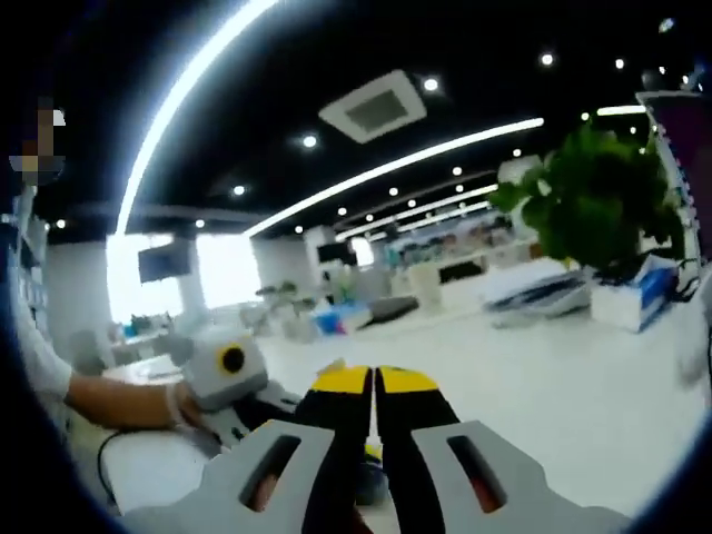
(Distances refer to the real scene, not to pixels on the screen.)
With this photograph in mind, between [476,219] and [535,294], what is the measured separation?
16.807ft

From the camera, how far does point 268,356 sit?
511mm

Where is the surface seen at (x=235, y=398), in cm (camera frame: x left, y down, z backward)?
(11.3, 11.8, -15.0)

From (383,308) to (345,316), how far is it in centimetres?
15.5

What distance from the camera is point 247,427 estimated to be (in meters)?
0.129

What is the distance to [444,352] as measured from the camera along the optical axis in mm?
331

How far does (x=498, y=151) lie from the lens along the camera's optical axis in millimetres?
4473

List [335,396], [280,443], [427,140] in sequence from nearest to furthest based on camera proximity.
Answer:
[280,443], [335,396], [427,140]

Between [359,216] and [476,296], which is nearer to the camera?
[476,296]

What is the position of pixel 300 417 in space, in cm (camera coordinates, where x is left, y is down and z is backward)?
(2.2, 5.1, -6.0)

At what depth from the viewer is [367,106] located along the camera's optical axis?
2.231 metres

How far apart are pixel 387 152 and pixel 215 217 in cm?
348.6

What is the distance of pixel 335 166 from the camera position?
387.1cm

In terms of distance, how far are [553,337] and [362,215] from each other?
17.703ft

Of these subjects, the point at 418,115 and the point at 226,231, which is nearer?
the point at 418,115

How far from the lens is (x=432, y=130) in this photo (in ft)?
11.031

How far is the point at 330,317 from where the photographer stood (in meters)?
0.614

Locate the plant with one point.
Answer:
(606, 206)
